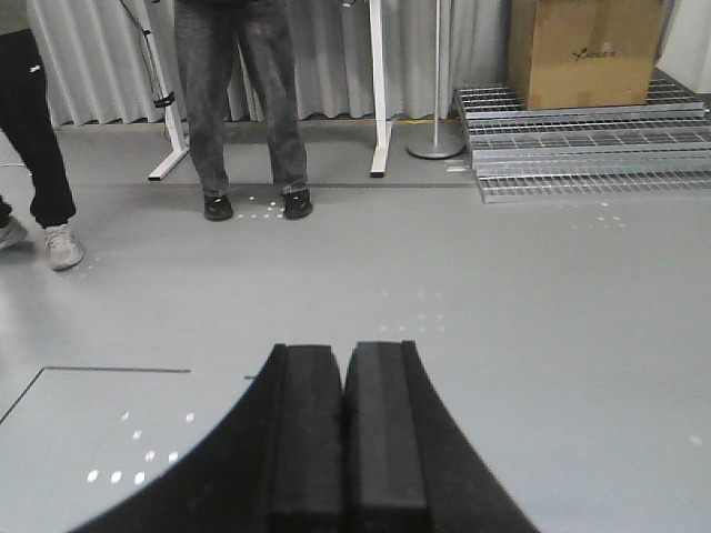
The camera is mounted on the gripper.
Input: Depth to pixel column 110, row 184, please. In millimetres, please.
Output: 2493 millimetres
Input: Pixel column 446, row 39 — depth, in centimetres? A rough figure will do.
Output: 269 centimetres
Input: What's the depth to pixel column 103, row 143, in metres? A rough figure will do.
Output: 2.98 metres
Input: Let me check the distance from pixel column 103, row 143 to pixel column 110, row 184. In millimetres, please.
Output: 609 millimetres
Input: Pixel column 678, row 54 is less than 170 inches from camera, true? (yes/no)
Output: yes
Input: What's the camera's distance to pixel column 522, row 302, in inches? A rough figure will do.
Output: 61 inches
